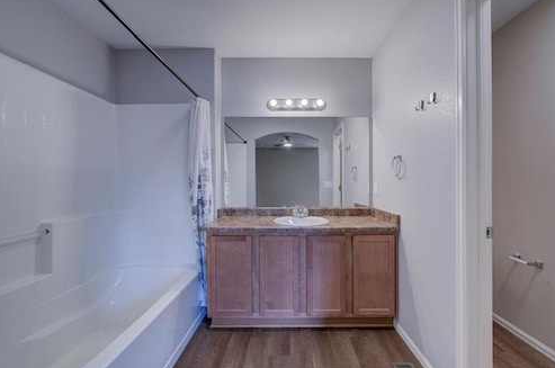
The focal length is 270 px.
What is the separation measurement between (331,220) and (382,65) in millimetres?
1565

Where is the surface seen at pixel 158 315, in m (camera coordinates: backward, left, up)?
(-1.74, 0.72, -0.81)

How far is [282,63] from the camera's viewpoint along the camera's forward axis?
2836mm

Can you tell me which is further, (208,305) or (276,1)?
(208,305)

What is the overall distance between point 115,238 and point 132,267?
32 centimetres

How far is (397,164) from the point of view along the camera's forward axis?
2144 mm

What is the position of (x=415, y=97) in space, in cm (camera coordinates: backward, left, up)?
(-184, -99, 62)

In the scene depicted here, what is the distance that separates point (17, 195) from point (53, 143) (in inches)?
17.6

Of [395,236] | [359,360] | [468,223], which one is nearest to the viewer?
[468,223]

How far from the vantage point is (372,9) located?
201cm

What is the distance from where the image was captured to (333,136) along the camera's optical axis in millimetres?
2867

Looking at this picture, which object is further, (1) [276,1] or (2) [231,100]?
(2) [231,100]

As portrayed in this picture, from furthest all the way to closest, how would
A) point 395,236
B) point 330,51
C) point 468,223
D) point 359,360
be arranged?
point 330,51
point 395,236
point 359,360
point 468,223

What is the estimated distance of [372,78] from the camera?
9.09 feet

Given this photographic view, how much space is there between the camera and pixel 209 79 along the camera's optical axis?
272 cm

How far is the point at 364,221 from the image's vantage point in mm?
2548

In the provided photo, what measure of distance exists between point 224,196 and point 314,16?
186 centimetres

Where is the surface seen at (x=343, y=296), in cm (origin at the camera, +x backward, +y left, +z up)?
(-227, -57, -95)

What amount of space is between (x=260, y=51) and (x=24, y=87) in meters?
1.82

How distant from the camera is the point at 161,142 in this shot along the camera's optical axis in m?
2.75

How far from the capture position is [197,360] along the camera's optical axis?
198 centimetres

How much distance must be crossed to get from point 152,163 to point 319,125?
1.73m
